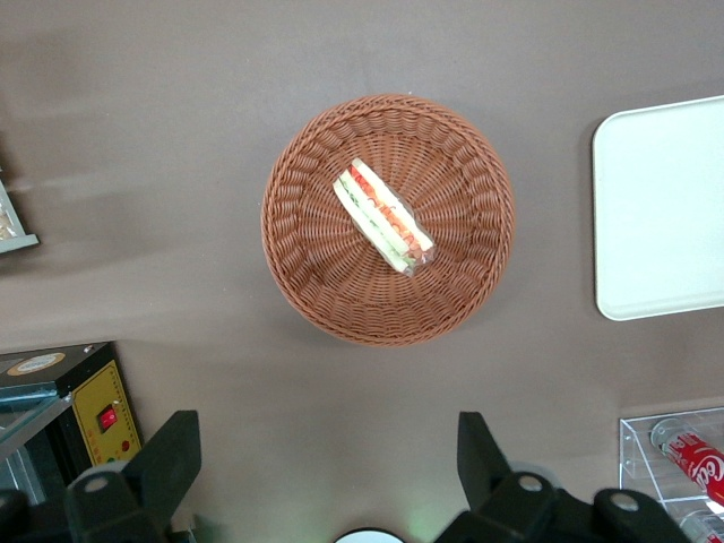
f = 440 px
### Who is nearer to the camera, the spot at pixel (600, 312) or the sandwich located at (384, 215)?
The sandwich located at (384, 215)

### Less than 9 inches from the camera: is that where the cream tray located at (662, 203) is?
No

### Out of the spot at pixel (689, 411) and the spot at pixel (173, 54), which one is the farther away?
The spot at pixel (689, 411)

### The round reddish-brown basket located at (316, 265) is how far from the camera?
22.4 inches

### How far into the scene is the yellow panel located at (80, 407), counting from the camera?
20.9 inches

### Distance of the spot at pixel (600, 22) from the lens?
19.8 inches

